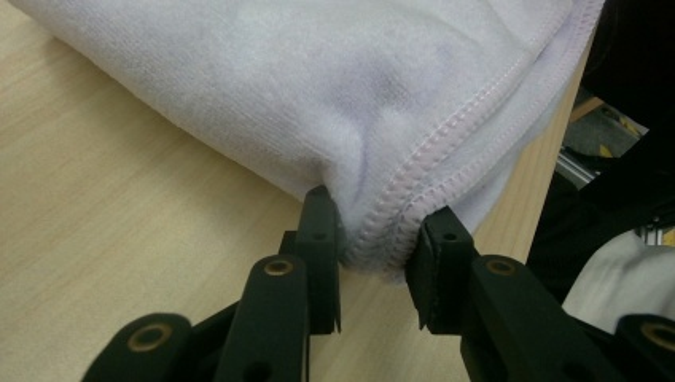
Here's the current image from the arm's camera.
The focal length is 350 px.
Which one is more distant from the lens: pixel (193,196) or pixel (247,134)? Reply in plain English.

Pixel (193,196) is more distant.

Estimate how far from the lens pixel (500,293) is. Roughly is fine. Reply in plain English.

I'd estimate 6 cm.

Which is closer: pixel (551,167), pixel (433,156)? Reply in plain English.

Pixel (433,156) is closer to the camera.

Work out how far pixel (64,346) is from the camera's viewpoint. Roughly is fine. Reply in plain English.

Pixel (64,346) sits about 10 cm away.

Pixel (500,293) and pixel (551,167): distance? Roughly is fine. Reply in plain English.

~16 cm

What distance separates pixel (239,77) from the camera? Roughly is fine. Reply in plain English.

I'd estimate 9 cm.

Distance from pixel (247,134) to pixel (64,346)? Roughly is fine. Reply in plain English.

Close to 8 cm.

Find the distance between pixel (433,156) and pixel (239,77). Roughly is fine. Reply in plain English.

6 cm

